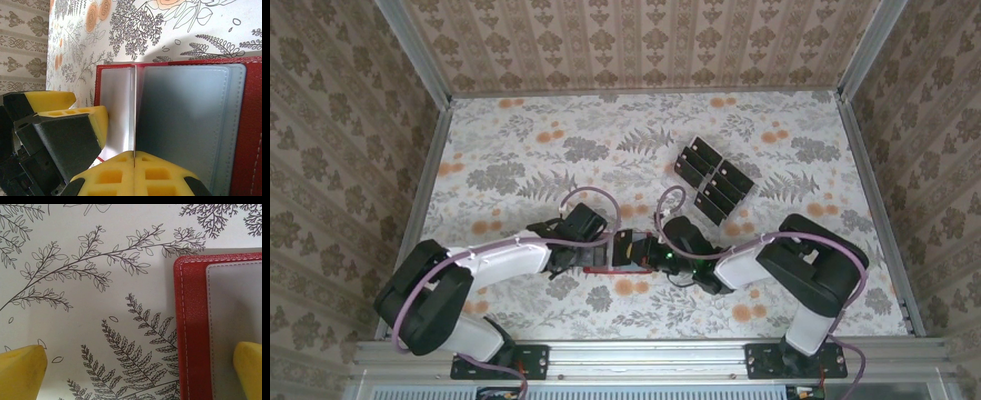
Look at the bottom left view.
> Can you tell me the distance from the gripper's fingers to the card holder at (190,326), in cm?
3 centimetres.
